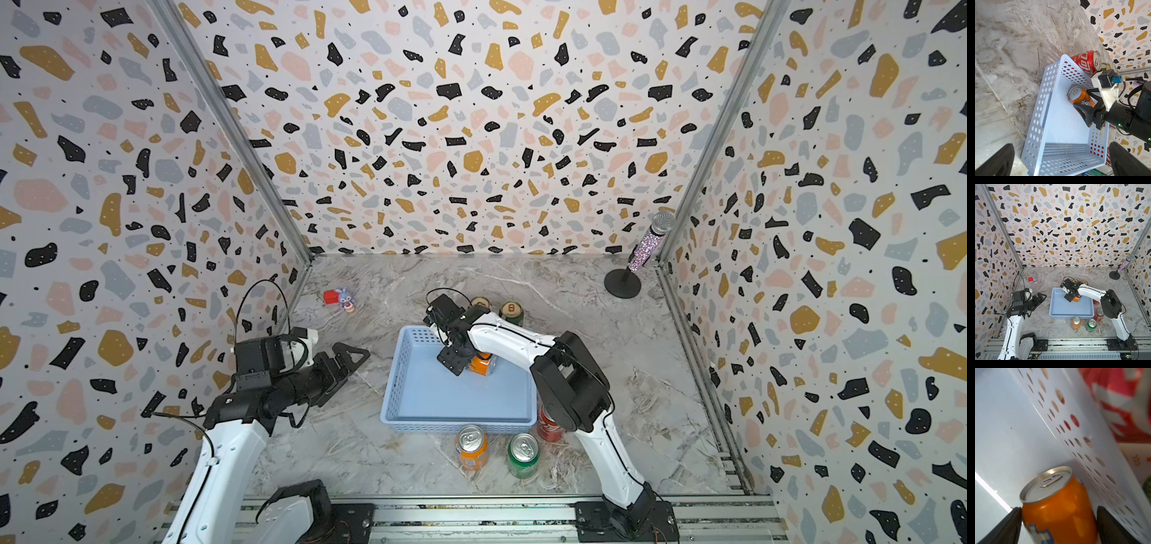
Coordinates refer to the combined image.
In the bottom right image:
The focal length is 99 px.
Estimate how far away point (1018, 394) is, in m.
0.112
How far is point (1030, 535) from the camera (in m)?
0.077
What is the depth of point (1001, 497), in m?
0.122
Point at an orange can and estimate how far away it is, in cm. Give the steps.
Position in the image: (1056, 499)
Endpoints: (1023, 521), (1089, 501)
Apparent span = √((1089 - 1023)² + (521 - 501)²) = 69 px
Actual span ≈ 5.5 cm
Distance from the camera = focal length × actual span / apparent span = 99 × 5.5 / 69 = 7.9 cm
